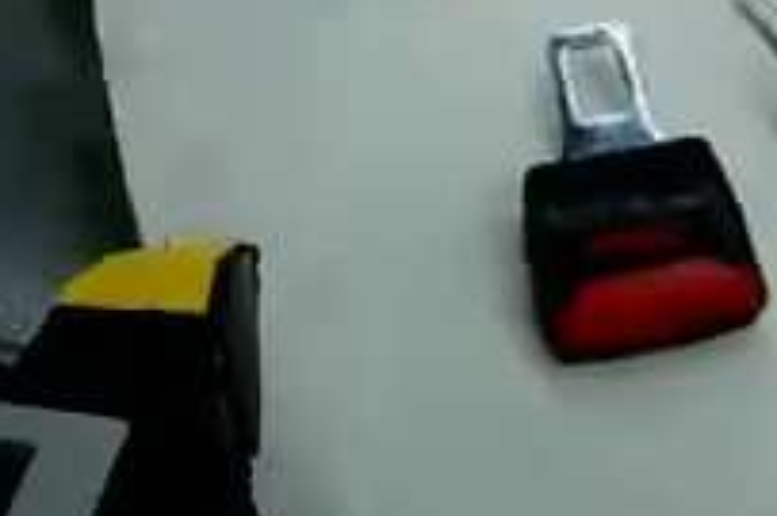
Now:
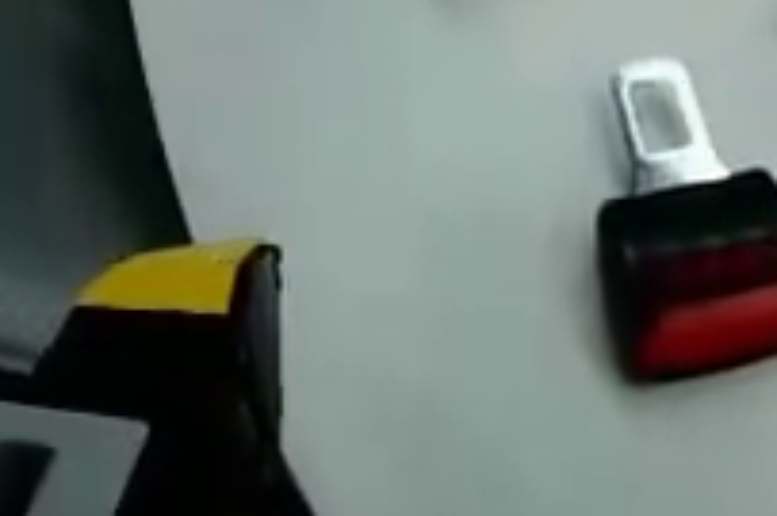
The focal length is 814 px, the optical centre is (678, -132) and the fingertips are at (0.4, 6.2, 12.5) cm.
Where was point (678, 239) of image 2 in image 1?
[607, 207]
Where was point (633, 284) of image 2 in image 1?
[559, 255]
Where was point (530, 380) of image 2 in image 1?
[456, 355]
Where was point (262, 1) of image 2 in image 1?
out of view
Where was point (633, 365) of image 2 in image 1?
[559, 342]
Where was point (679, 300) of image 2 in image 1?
[607, 273]
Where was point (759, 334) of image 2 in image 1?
[694, 312]
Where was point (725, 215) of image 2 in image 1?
[657, 183]
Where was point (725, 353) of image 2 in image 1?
[657, 332]
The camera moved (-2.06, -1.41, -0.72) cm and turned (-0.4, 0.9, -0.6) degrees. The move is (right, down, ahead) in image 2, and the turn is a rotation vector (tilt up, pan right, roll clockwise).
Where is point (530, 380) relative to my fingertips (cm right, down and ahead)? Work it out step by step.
In image 1: (456, 355)
Lens distortion: too large to triangulate
Depth: about 17.7 cm
Right of the camera: about -3.8 cm
Down from the camera: about 13.2 cm
From the fingertips = (right, down, depth) - fingertips = (-3.8, 13.2, 17.7) - (0.4, 6.2, 12.5) = (-4.2, 7.0, 5.2) cm
Would closing now pinch that exact spot? no
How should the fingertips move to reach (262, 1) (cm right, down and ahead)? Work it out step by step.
In image 1: out of view, so can't triangulate
Depth: about 25.7 cm
Right of the camera: about -14.6 cm
Down from the camera: about 4.7 cm
From the fingertips = (right, down, depth) - fingertips = (-14.6, 4.7, 25.7) - (0.4, 6.2, 12.5) = (-15.0, -1.5, 13.2) cm
Would closing now pinch that exact spot? no
